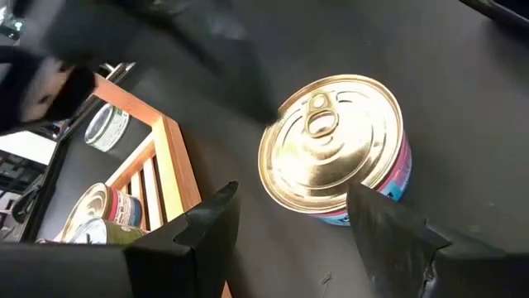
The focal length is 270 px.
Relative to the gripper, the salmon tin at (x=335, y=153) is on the right.
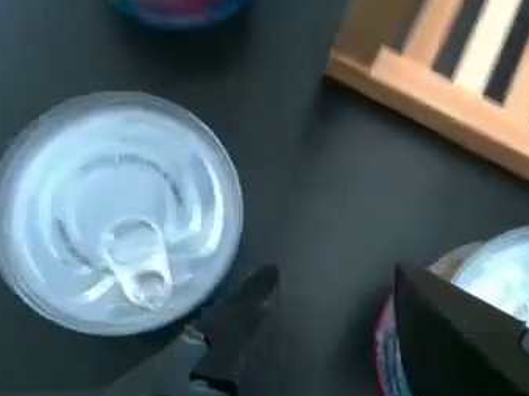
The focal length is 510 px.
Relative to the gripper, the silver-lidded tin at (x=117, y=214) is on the left.
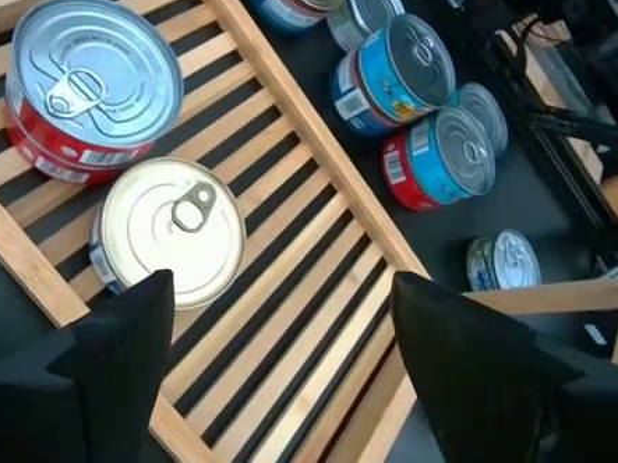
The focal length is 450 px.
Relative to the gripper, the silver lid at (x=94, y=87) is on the left.
